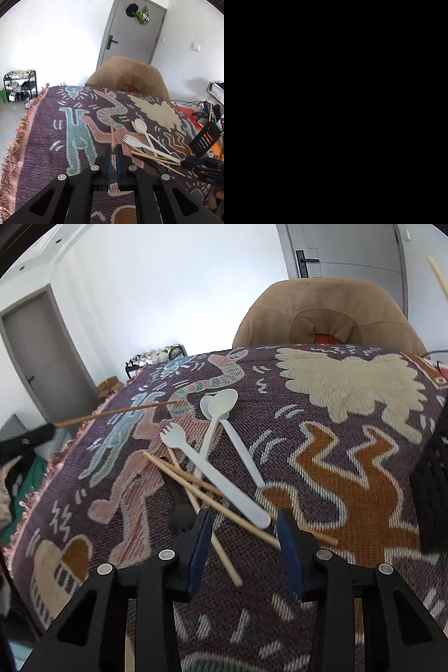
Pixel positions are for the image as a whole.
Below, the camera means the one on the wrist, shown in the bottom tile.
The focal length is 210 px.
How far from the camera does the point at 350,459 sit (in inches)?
6.47

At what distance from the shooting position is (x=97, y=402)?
95.73 inches

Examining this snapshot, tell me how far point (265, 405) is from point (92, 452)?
0.935 feet

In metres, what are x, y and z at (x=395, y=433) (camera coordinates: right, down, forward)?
(0.176, -0.018, 0.167)

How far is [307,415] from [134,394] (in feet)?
1.20

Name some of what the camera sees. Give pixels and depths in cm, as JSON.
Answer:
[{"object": "tan chair", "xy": [327, 314], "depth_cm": 46.2}, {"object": "white fork", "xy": [205, 465], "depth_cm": 19.4}, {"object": "black utensil", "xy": [181, 510], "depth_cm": 17.8}]

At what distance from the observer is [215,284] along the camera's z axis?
130.7 cm

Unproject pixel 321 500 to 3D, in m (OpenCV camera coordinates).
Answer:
(0.074, 0.040, 0.148)

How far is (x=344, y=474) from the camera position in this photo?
15.6cm

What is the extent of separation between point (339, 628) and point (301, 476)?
14.1 centimetres

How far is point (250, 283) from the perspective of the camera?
1223 millimetres

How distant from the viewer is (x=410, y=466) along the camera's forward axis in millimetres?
136

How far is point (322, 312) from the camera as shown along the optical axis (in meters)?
0.47

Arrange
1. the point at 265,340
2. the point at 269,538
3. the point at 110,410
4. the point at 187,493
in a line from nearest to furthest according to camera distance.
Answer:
the point at 269,538, the point at 187,493, the point at 110,410, the point at 265,340

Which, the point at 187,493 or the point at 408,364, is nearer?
the point at 187,493

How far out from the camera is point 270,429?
22.3cm

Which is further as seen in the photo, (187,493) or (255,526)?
(187,493)

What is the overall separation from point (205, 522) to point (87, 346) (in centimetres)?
298.2
